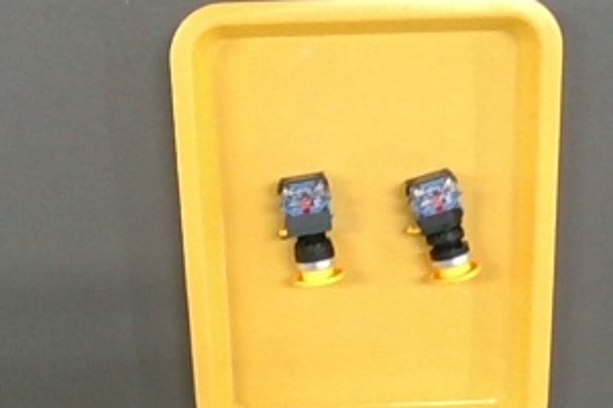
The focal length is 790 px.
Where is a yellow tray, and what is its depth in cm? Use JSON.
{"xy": [212, 355], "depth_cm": 59.4}
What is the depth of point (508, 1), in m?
0.524
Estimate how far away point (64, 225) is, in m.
0.593
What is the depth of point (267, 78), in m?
0.562
